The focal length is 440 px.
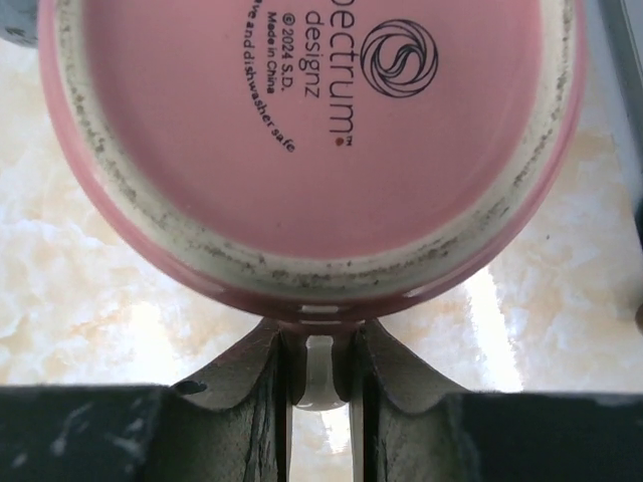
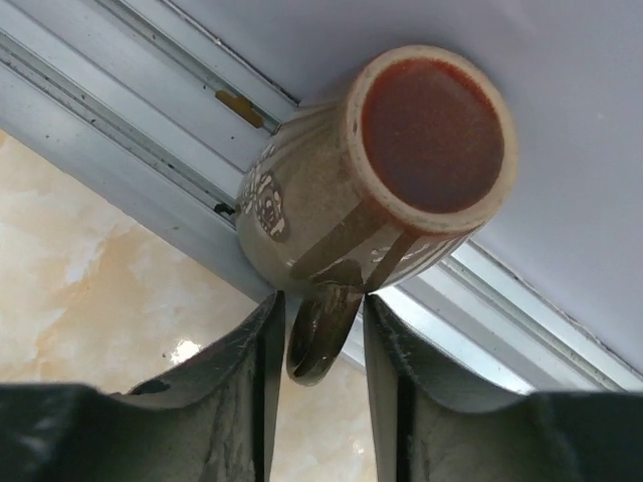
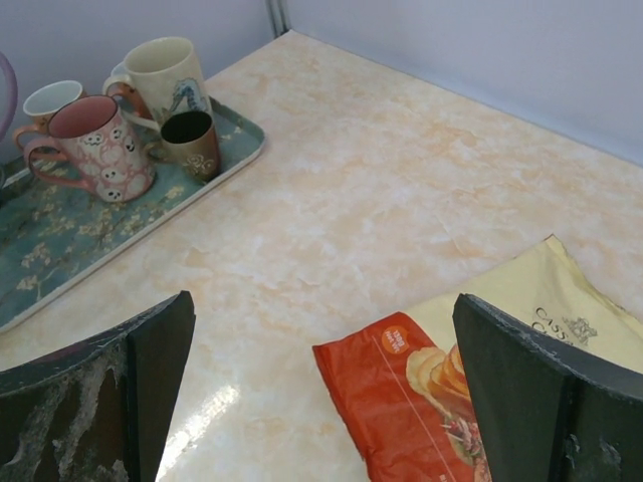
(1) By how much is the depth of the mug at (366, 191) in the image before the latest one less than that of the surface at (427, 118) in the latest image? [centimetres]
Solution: 55.7 cm
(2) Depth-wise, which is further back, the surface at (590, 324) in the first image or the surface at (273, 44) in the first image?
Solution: the surface at (590, 324) in the first image
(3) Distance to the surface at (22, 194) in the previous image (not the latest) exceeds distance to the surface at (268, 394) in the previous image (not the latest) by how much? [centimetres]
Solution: ~3.9 cm
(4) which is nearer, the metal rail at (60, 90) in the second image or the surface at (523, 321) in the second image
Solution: the metal rail at (60, 90) in the second image
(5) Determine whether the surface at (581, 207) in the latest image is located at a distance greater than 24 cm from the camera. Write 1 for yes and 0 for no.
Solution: 1
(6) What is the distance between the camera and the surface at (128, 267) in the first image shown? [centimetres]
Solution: ~20.8 cm
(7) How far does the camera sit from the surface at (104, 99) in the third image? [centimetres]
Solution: ~56.0 cm
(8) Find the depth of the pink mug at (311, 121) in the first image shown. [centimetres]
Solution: ~8.3 cm
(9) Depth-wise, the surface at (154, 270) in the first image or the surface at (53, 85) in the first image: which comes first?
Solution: the surface at (53, 85) in the first image
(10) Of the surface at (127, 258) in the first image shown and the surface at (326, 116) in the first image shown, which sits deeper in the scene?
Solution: the surface at (127, 258) in the first image shown
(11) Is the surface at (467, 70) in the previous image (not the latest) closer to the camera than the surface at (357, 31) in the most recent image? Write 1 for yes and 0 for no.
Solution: 1
